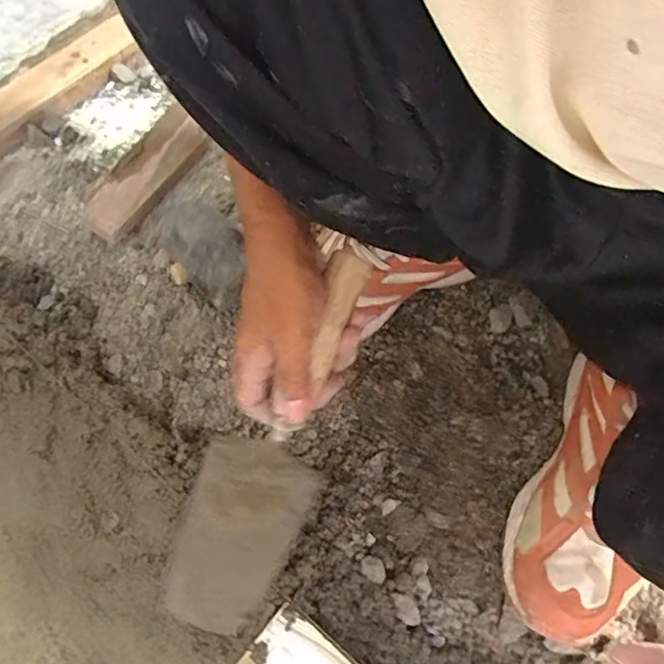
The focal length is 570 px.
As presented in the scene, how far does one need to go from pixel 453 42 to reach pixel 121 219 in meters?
0.488

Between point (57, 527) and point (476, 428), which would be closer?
point (57, 527)

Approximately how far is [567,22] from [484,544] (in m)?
0.415

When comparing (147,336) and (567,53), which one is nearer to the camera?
(567,53)

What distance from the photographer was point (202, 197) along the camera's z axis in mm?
676

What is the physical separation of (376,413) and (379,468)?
0.053 m

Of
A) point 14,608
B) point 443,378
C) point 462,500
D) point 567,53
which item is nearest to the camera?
point 567,53

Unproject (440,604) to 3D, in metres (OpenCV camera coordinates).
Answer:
(0.088, 0.221, 0.463)

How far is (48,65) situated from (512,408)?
0.695 m

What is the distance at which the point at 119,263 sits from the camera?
0.618 m

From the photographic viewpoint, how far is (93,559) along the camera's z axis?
43.9 cm

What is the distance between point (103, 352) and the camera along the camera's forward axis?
551 millimetres

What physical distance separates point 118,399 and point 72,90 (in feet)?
1.491

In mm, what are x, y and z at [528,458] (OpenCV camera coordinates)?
(181, 117, 525)

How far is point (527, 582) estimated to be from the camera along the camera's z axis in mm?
428

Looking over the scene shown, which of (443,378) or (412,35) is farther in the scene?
(443,378)

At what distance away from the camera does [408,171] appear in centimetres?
26.8

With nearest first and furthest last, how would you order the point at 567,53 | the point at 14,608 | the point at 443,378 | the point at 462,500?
the point at 567,53, the point at 14,608, the point at 462,500, the point at 443,378

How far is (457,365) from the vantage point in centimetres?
56.4

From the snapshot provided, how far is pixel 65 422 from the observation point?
1.600 ft

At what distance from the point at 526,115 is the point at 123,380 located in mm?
439

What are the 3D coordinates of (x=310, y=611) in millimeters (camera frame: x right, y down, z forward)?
(-16, 215, 438)

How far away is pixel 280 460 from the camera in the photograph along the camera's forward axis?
17.84 inches
